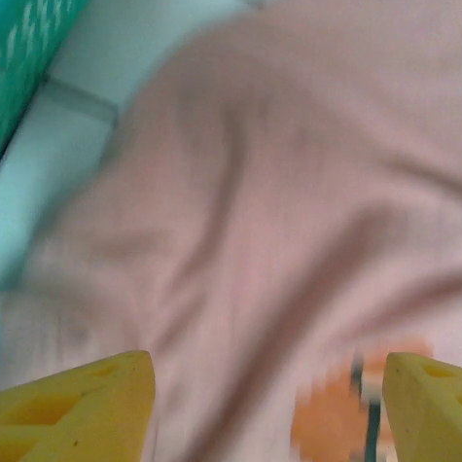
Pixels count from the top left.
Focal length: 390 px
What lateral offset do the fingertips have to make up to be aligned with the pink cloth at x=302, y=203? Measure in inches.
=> right 0.8
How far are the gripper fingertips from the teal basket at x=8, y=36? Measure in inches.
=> 5.0
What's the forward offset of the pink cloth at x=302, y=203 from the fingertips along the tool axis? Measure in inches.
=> 5.1
